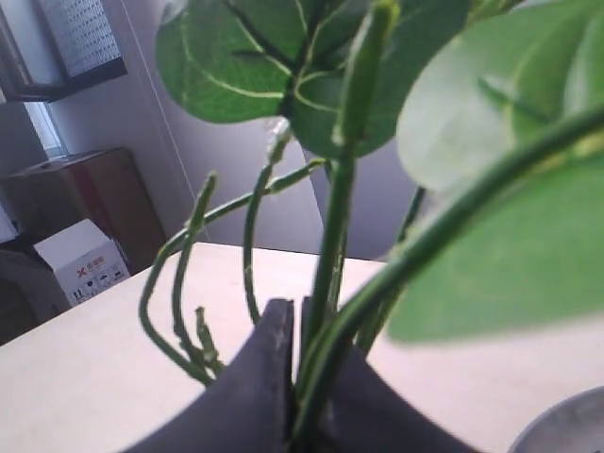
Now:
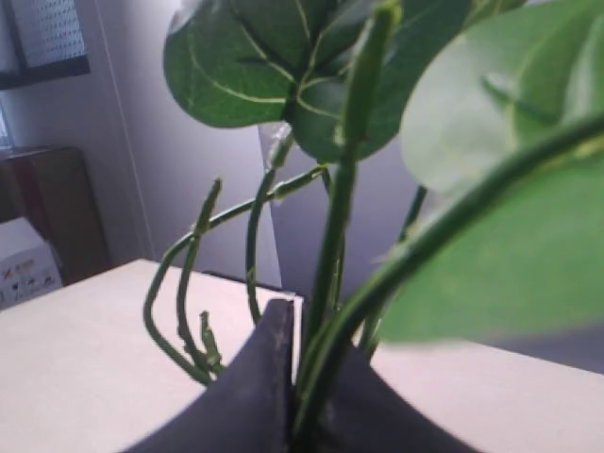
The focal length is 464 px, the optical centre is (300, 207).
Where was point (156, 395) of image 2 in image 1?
[230, 357]
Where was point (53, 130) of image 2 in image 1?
[101, 134]
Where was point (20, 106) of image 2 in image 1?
[68, 115]
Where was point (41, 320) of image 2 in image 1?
[119, 305]
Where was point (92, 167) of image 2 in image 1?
[141, 164]
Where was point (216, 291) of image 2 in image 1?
[271, 262]
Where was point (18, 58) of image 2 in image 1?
[60, 69]
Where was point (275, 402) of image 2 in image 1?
on the gripper
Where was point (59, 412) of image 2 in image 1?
[149, 379]
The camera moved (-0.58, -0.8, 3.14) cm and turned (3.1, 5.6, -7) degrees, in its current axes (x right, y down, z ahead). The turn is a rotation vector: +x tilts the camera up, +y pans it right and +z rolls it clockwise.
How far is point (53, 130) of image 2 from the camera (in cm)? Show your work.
Same point in image 1: (101, 134)
Lens distortion: small
Corrected for the turn = (101, 134) rotated by (-3.1, -5.6, 7) degrees = (56, 129)
Disparity in x = 56 - 53 = 3 px, too small to triangulate
Depth ≈ 203.8 cm
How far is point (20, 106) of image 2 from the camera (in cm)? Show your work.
Same point in image 1: (68, 115)
Lens distortion: small
Corrected for the turn = (68, 115) rotated by (-3.1, -5.6, 7) degrees = (24, 105)
Disparity in x = 24 - 20 = 4 px, too small to triangulate
Depth ≈ 214.3 cm
